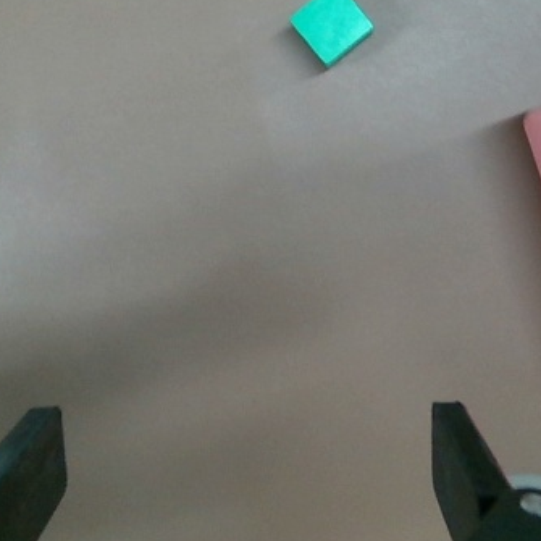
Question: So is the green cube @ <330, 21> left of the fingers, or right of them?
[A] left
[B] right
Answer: [B] right

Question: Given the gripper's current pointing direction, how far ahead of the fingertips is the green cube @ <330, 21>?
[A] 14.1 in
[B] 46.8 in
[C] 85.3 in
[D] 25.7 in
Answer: [A] 14.1 in

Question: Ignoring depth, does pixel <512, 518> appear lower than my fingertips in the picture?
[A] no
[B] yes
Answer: [B] yes

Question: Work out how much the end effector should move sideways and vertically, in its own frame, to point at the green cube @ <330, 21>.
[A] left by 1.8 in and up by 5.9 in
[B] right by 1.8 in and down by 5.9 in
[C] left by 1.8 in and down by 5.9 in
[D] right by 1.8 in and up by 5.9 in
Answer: [D] right by 1.8 in and up by 5.9 in

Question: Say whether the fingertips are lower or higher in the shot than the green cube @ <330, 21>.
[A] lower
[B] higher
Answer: [A] lower

